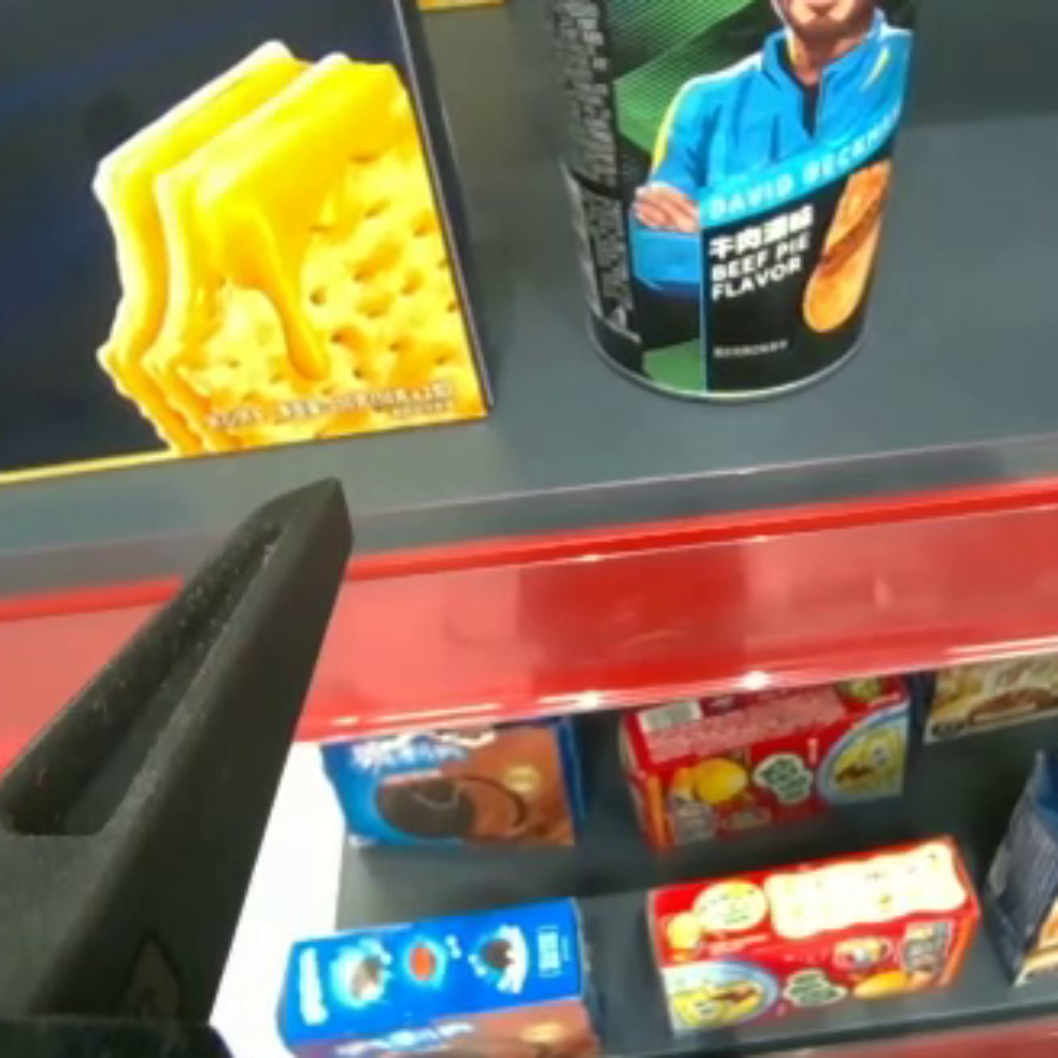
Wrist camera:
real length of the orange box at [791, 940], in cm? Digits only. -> 14.3
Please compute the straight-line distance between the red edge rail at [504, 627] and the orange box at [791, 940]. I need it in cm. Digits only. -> 30.1
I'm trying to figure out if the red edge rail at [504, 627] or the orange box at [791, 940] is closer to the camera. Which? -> red edge rail
